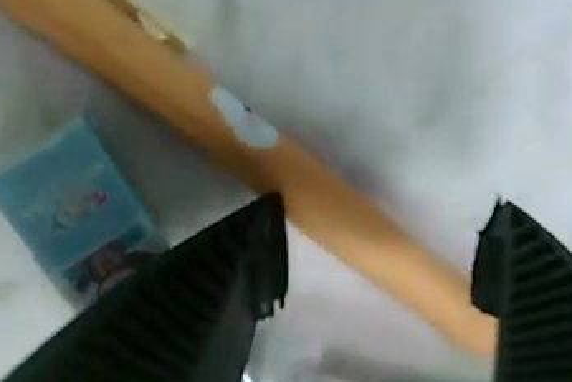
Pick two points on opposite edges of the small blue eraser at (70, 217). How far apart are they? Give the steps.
Real size: about 2.0 cm
Endpoints: (27, 246), (125, 181)
Size in the image = sqrt((125 - 27)^2 + (246 - 181)^2) = 118 px
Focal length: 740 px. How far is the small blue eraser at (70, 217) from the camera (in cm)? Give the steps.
Depth = focal length * real size / size in the image = 740 * 2.0 / 118 = 12.5 cm
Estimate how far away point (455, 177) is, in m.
0.171
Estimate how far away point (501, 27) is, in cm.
16.7
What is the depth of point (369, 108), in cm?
16.2
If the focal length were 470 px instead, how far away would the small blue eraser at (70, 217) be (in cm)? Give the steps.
Depth = focal length * real size / size in the image = 470 * 2.0 / 118 = 8.0 cm
